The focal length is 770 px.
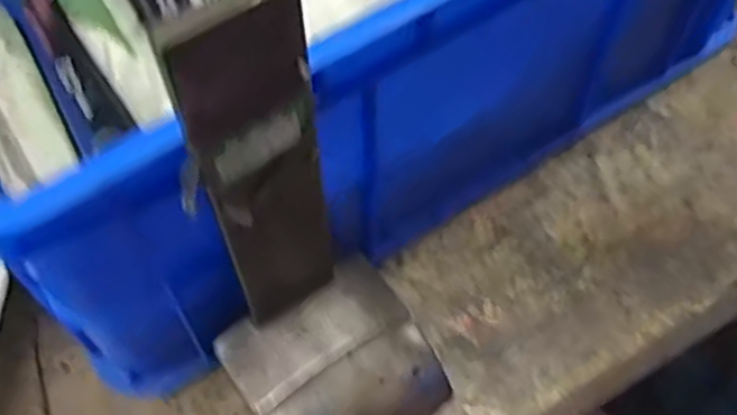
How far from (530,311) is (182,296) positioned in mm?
209

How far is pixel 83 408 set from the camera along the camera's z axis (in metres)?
0.43

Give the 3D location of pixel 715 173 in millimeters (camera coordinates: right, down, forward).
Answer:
(226, -22, 508)

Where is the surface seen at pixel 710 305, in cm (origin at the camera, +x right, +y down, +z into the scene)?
(20.2, 5.8, 45.9)

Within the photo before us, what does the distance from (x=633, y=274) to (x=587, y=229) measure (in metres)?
0.04

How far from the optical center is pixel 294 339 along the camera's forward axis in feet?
1.33

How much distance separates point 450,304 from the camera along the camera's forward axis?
0.46 metres

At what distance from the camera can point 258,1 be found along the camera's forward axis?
232 mm

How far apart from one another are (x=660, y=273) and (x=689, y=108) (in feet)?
0.46

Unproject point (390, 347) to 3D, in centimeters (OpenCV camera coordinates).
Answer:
(1.2, 7.5, 41.0)

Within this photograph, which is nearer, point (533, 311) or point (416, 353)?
point (416, 353)

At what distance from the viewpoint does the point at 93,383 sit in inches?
17.33

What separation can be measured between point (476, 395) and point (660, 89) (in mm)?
270

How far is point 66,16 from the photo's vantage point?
422 millimetres

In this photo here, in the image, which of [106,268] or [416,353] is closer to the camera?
[106,268]

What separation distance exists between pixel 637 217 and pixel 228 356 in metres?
0.27

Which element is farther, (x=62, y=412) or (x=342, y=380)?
(x=62, y=412)

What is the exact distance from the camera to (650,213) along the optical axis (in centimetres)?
49.5

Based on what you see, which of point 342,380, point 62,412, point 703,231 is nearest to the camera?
point 342,380

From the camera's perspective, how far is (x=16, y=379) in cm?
44.8

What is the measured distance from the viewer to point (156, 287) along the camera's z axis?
1.167 ft

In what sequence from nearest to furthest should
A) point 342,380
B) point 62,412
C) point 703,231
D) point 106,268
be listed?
point 106,268, point 342,380, point 62,412, point 703,231

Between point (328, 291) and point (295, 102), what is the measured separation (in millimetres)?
157
